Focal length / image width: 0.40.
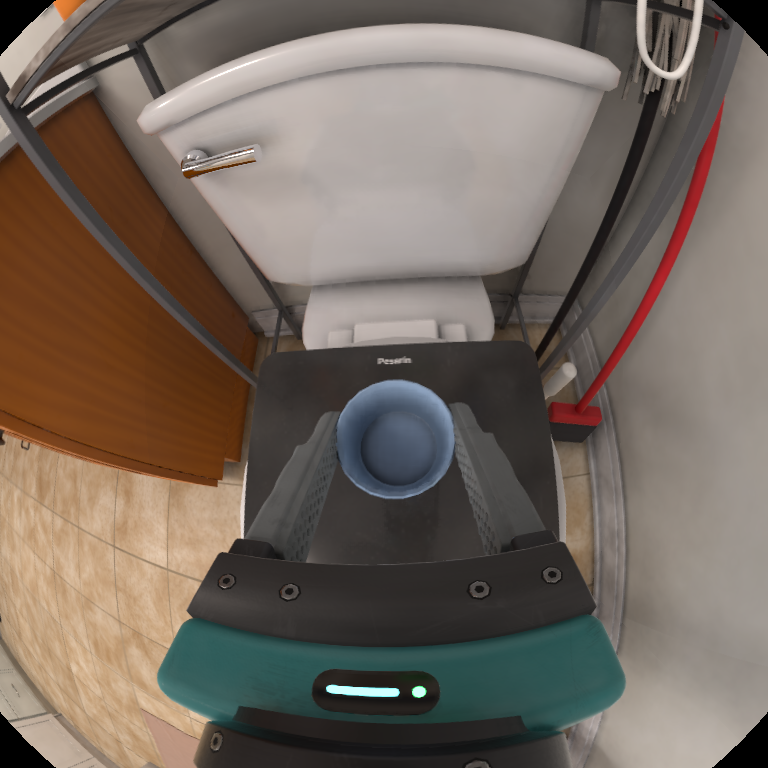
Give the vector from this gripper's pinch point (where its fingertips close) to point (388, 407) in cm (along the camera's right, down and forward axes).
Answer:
(-0.4, -0.7, 1.1)

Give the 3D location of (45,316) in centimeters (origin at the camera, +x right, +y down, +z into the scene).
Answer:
(-45.7, -9.1, 21.8)

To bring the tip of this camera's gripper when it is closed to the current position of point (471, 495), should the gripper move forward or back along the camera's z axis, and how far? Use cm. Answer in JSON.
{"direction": "back", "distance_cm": 6.0}

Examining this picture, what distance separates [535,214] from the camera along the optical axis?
0.29 metres

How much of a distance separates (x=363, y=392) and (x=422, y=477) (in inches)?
2.36

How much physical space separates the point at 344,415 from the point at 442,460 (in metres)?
0.06

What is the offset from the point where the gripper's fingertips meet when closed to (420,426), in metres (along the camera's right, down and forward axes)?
(0.015, 0.005, 0.012)

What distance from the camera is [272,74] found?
136 mm

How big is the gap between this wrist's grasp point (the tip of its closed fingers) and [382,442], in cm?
1.9

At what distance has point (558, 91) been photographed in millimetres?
142

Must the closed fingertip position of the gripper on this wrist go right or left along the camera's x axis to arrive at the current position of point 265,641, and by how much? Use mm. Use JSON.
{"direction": "left", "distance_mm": 27}

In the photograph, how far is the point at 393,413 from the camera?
0.18 meters

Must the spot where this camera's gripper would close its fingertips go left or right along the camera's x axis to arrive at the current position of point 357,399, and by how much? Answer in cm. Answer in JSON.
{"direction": "left", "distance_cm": 2.0}

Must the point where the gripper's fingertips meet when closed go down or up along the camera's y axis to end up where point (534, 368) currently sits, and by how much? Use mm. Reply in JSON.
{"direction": "up", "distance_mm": 37}

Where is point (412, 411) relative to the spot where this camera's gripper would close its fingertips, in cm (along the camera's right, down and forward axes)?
(1.1, -0.4, 1.3)

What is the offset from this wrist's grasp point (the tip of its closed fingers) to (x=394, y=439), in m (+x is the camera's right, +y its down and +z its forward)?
(0.000, 0.012, 0.011)

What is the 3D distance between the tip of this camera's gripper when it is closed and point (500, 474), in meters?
0.08

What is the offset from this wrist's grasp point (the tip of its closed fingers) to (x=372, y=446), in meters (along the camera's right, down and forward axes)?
(-0.013, 0.016, 0.011)

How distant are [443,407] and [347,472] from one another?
5.7cm

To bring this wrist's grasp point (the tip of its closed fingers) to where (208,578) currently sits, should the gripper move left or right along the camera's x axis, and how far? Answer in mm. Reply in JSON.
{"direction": "left", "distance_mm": 45}
